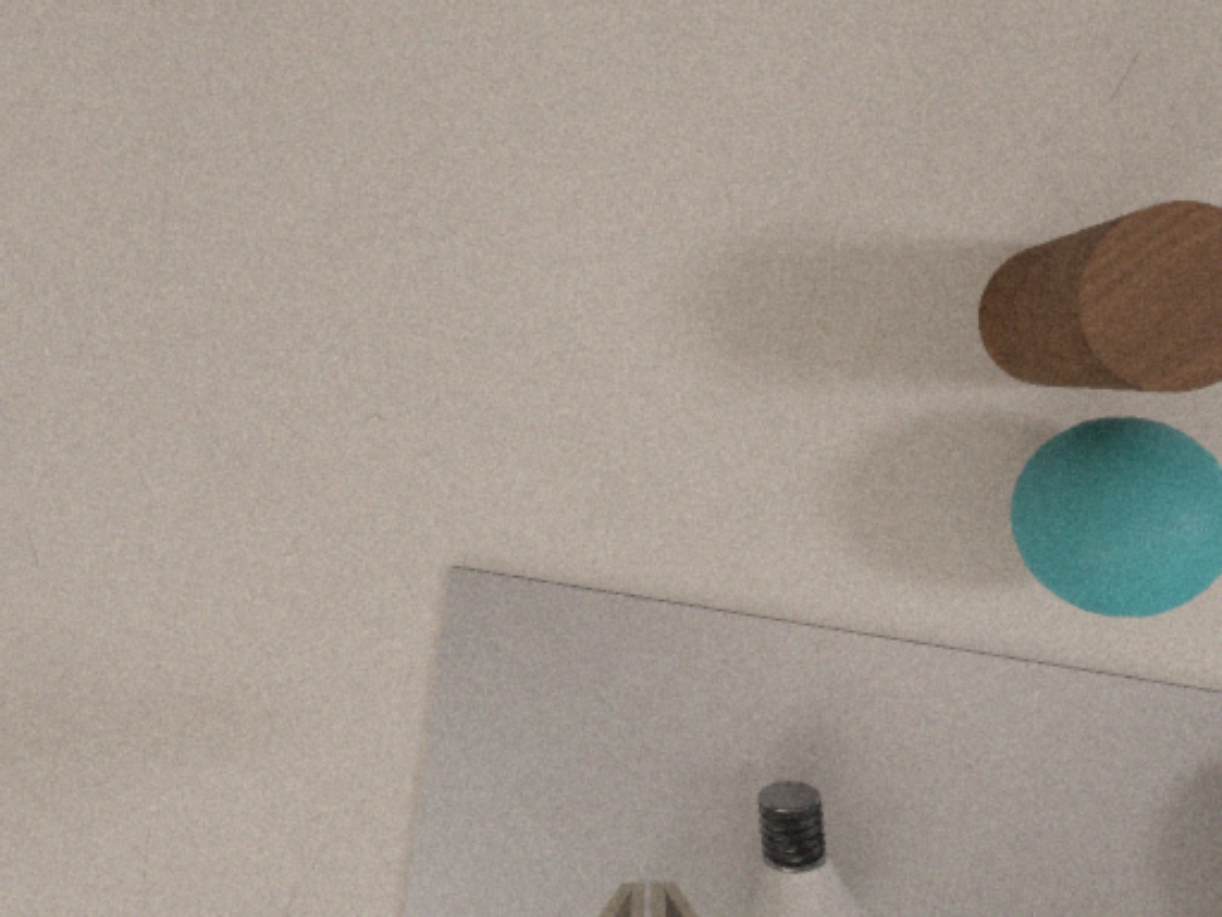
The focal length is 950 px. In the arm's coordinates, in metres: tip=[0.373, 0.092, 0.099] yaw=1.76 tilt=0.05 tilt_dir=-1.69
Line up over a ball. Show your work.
Ball: pixel (1120, 517)
Going straight down, the gripper lands at: (660, 726)
Offset right in the image ~ 0.085 m
Offset up in the image ~ 0.054 m
Image right, in the arm's axes = (cos(yaw), sin(yaw)) = (cos(1.76), sin(1.76)) = (-0.188, 0.982)
Image up, in the arm's axes = (-sin(yaw), cos(yaw)) = (-0.982, -0.188)
Move = offset right * image right + offset up * image up = 0.085 * (-0.188, 0.982) + 0.054 * (-0.982, -0.188) = (-0.069, 0.073) m
Goal = tip + move = (0.373, 0.092) + (-0.069, 0.073) = (0.304, 0.165) m
Distance to move = sqrt((-0.069)**2 + 0.073**2) = 0.100 m
Lined up to begin with (within 0.02 m)? 0.100 >= 0.02, so no
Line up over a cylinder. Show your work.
Cylinder: pixel (1113, 304)
Going straight down, the gripper lands at: (660, 726)
Offset right in the image ~ 0.076 m
Offset up in the image ~ 0.091 m
Image right, in the arm's axes = (cos(yaw), sin(yaw)) = (cos(1.76), sin(1.76)) = (-0.188, 0.982)
Image up, in the arm's axes = (-sin(yaw), cos(yaw)) = (-0.982, -0.188)
Move = offset right * image right + offset up * image up = 0.076 * (-0.188, 0.982) + 0.091 * (-0.982, -0.188) = (-0.104, 0.058) m
Goal = tip + move = (0.373, 0.092) + (-0.104, 0.058) = (0.269, 0.150) m
Distance to move = sqrt((-0.104)**2 + 0.058**2) = 0.119 m
Lined up to begin with (within 0.02 m)? 0.119 >= 0.02, so no
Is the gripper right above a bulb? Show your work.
Bulb: pixel (795, 858)
Going straight down, the gripper lands at: (660, 726)
Offset right in the image ~ 0.029 m
Offset up in the image ~ -0.021 m
Image right, in the arm's axes = (cos(yaw), sin(yaw)) = (cos(1.76), sin(1.76)) = (-0.188, 0.982)
Image up, in the arm's axes = (-sin(yaw), cos(yaw)) = (-0.982, -0.188)
Move = offset right * image right + offset up * image up = 0.029 * (-0.188, 0.982) + (-0.021) * (-0.982, -0.188) = (0.015, 0.032) m
Goal = tip + move = (0.373, 0.092) + (0.015, 0.032) = (0.388, 0.124) m
Distance to move = sqrt(0.015**2 + 0.032**2) = 0.035 m
Lined up (within 0.02 m)? 0.035 >= 0.02, so no
